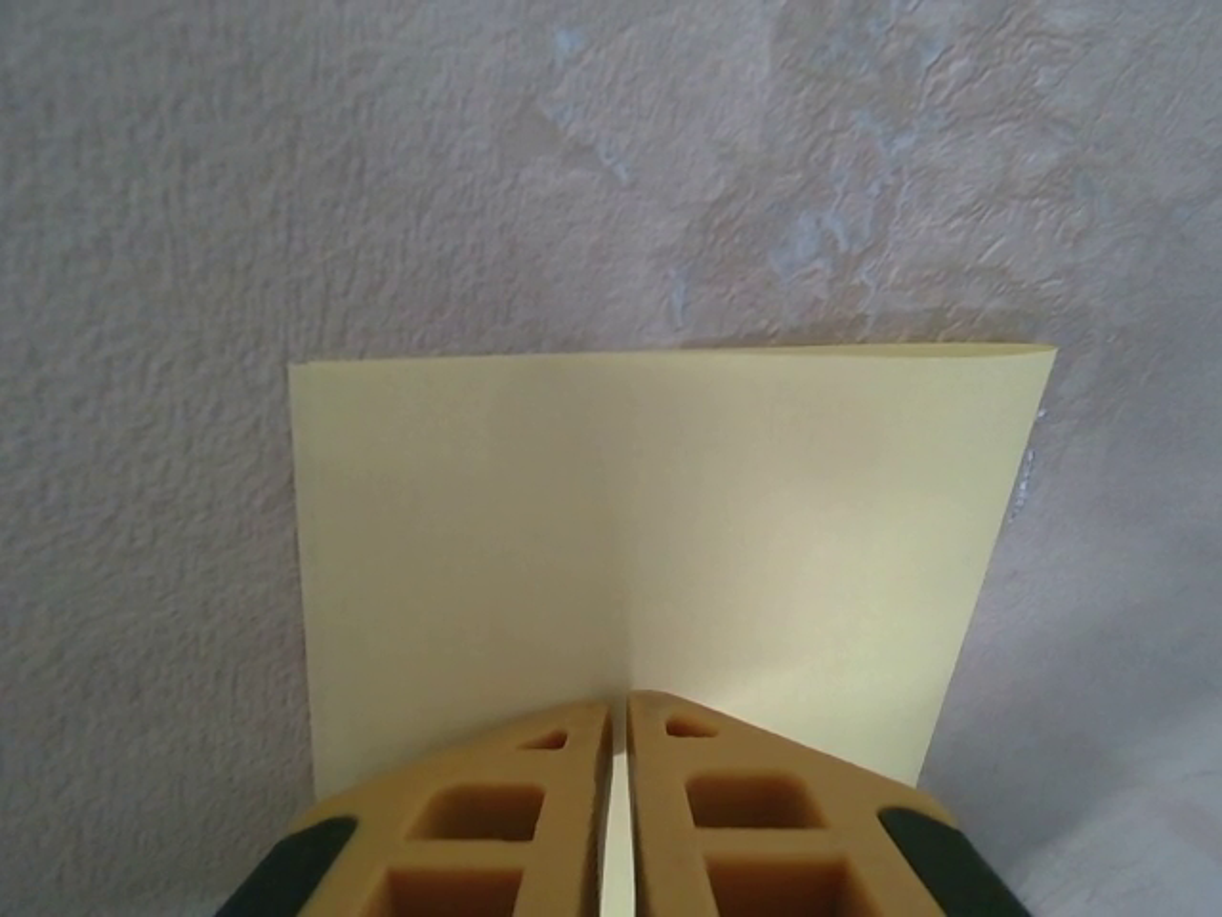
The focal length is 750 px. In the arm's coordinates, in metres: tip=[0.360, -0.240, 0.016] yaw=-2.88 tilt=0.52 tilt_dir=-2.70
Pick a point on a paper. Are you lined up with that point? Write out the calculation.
Paper: pixel (753, 533)
Spot straight below the gripper: (609, 725)
Error right in the image ≈ 0.018 m
Error up in the image ≈ 0.024 m
Image right, in the arm's axes = (cos(yaw), sin(yaw)) = (cos(-2.88), sin(-2.88)) = (-0.966, -0.259)
Image up, in the arm's axes = (-sin(yaw), cos(yaw)) = (0.259, -0.966)
Move = error right × image right + error up × image up = 0.018 × (-0.966, -0.259) + 0.024 × (0.259, -0.966) = (-0.011, -0.028) m
Goal = tip + move = (0.360, -0.240) + (-0.011, -0.028) = (0.349, -0.268) m
Distance to move = √((-0.011)² + (-0.028)²) = 0.030 m
Lined up (within 0.02 m)? 0.030 ≥ 0.02, so no
